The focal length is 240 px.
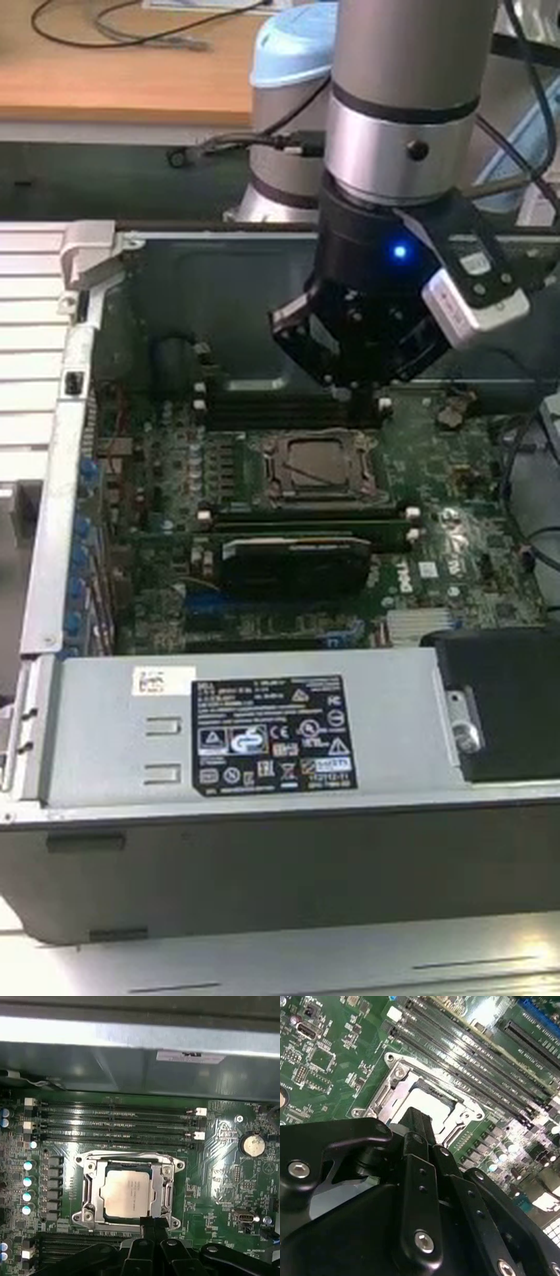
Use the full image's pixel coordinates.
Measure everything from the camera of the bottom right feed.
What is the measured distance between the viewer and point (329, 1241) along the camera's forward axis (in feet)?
0.190

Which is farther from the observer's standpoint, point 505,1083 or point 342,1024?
point 505,1083

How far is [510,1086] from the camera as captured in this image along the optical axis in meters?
0.217

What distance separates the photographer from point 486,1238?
75 millimetres

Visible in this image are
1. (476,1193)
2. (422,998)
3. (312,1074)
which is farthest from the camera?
(312,1074)

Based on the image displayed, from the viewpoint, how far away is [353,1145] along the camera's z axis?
94mm

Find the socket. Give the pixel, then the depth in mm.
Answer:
(418,1096), 205 mm

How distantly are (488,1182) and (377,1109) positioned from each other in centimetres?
12.4

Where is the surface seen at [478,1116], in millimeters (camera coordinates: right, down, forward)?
(54, -18, 230)

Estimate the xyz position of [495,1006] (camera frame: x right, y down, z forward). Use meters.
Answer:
(0.056, -0.097, 0.186)

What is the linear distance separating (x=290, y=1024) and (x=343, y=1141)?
5.54 inches

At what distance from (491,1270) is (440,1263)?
14 millimetres

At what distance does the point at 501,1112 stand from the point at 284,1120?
0.198 m

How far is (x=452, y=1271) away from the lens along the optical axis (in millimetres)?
67

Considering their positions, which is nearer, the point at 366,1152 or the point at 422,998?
the point at 366,1152

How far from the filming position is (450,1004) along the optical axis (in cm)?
18.1

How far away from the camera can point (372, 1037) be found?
0.187 meters

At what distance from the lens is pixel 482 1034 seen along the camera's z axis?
0.636 feet
